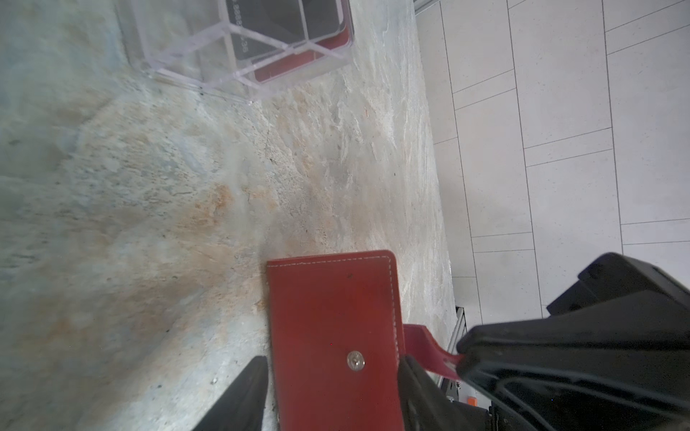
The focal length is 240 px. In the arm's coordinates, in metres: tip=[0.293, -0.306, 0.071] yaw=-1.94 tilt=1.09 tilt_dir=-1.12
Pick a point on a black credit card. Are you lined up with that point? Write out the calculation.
Black credit card: pixel (322, 17)
Spot straight below the gripper: (240, 347)
Error right in the picture ≈ -0.015 m, ignoring height (the point only appears right of the landing spot because of the viewpoint)
Error up in the picture ≈ 0.146 m
Picture right, in the arm's axes = (cos(yaw), sin(yaw)) = (cos(-1.94), sin(-1.94)) = (-0.361, -0.933)
Picture up, in the arm's axes = (-sin(yaw), cos(yaw)) = (0.933, -0.361)
Move = error right × picture right + error up × picture up = -0.015 × (-0.361, -0.933) + 0.146 × (0.933, -0.361) = (0.142, -0.039) m
New position = tip + move = (0.293, -0.306) + (0.142, -0.039) = (0.435, -0.345) m
Distance to move = √(0.142² + (-0.039)²) = 0.147 m
Lined up (within 0.02 m)? 0.147 ≥ 0.02, so no
